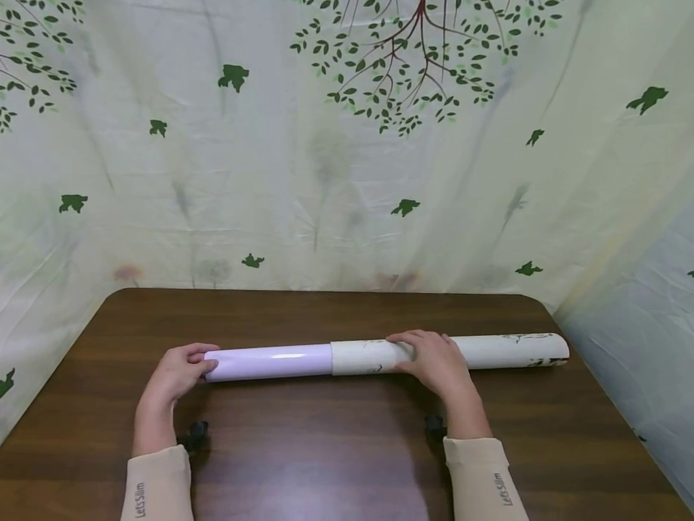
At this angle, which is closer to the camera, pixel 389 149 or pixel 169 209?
pixel 389 149

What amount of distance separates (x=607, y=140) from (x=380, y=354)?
1.711ft

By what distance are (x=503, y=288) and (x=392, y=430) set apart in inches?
18.13

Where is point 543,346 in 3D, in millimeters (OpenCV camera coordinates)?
(349, 171, 656)

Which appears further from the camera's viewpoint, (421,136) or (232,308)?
(232,308)

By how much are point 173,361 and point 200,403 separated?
11.5 centimetres

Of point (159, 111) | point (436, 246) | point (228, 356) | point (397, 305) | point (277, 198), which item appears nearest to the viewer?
point (159, 111)

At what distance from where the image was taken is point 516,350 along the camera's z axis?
2.117 ft

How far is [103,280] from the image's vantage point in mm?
716

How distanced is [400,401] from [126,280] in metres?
0.65

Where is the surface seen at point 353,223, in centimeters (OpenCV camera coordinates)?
(1.2, -7.9, 67.4)

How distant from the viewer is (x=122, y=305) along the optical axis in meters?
0.74

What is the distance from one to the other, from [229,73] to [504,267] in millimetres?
680

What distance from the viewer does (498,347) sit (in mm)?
644

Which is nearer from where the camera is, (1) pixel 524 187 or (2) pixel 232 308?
(1) pixel 524 187

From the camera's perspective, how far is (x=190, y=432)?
48.6 centimetres

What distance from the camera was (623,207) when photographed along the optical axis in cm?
64.6

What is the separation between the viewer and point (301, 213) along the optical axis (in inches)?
26.23

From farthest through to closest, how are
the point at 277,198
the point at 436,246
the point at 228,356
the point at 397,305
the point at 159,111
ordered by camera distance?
the point at 397,305 > the point at 436,246 > the point at 277,198 > the point at 228,356 > the point at 159,111

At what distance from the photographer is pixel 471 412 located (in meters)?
0.48

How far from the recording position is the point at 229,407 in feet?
1.84

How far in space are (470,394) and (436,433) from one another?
0.11 metres

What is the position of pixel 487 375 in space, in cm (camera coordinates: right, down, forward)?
(25.8, 23.7, 66.7)
